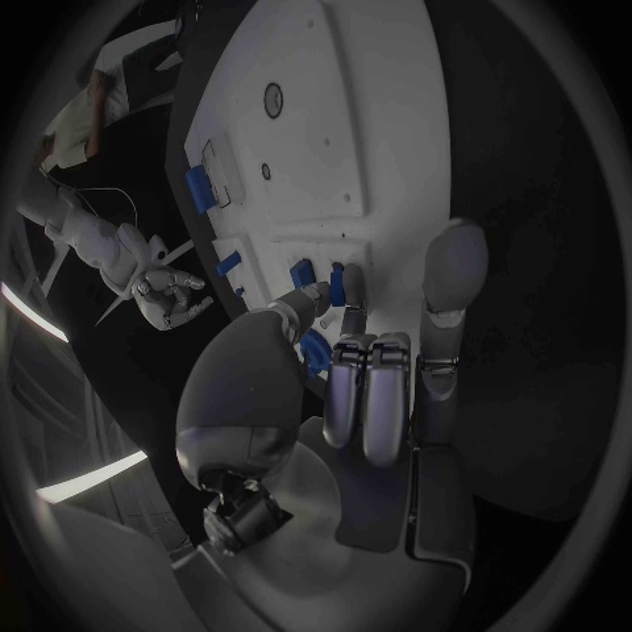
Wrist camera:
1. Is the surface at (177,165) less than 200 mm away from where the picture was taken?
no
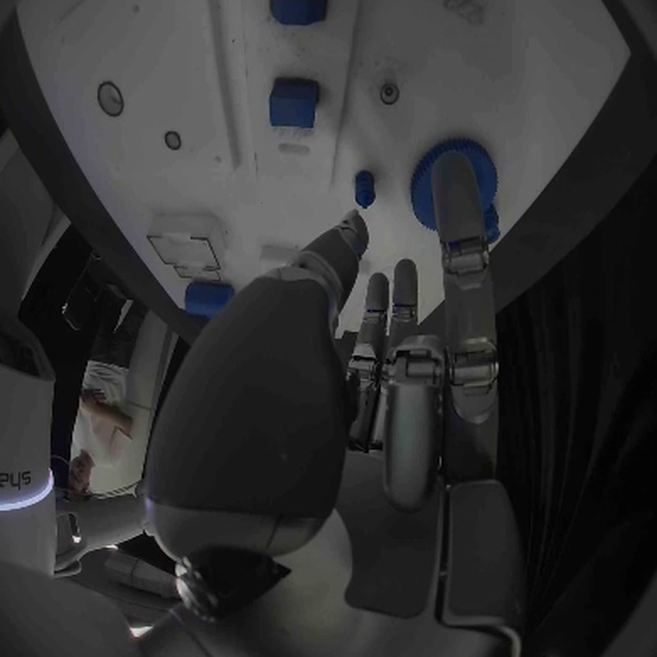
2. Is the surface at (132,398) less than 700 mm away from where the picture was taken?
no
